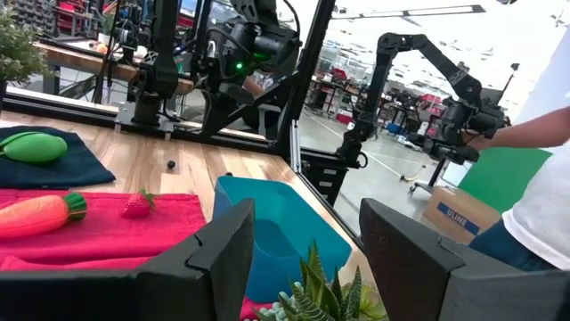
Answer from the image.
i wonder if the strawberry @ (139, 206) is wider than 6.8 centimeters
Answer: nope
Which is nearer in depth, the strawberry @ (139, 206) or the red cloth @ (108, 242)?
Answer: The red cloth is in front.
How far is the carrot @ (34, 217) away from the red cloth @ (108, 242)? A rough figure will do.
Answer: Close to 7 centimeters.
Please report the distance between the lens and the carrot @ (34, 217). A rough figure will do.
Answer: It's 30 centimeters away.
